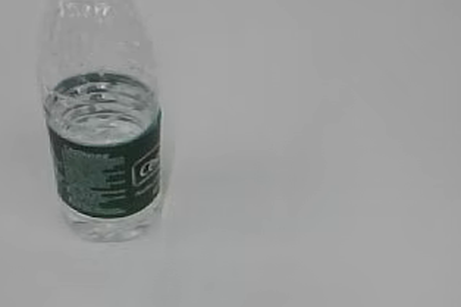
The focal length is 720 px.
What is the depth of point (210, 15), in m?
0.56
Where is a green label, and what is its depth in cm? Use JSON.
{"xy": [103, 181], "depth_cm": 37.8}
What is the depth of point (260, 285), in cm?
41.4
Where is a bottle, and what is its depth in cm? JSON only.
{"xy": [96, 52], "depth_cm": 33.6}
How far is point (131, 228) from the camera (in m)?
0.41
